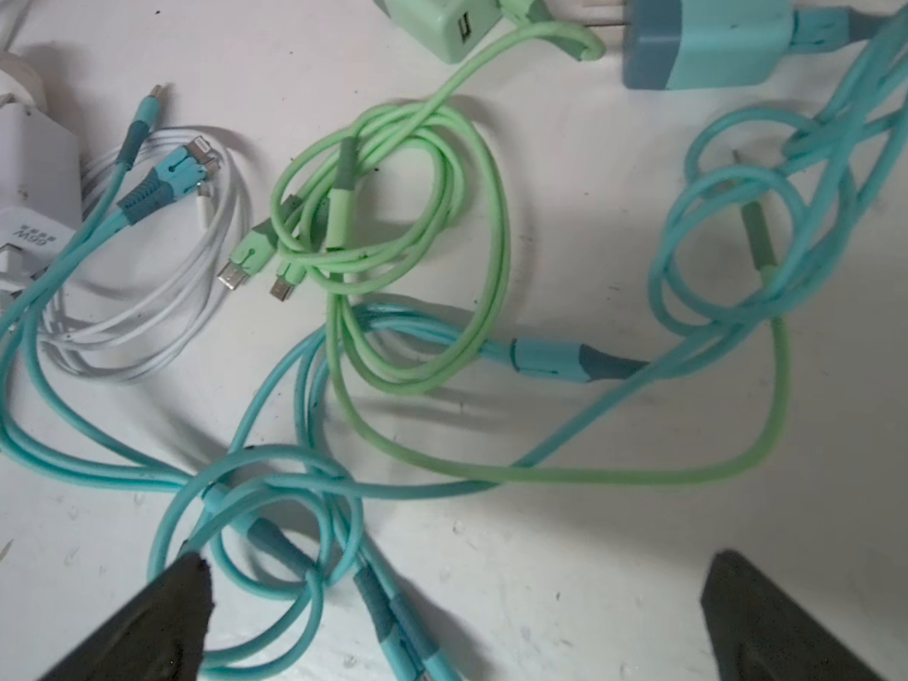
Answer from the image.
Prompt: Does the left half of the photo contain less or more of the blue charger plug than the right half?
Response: less

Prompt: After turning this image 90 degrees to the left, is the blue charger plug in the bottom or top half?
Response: top

